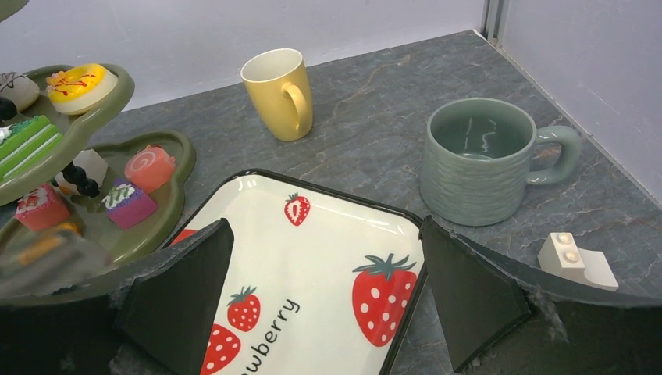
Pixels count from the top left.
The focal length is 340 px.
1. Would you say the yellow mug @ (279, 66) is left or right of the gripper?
Left
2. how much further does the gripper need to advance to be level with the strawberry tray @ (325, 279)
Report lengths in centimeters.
Approx. 5.3cm
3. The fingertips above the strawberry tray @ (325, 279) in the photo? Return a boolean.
True
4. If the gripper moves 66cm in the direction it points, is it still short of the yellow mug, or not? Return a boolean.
False
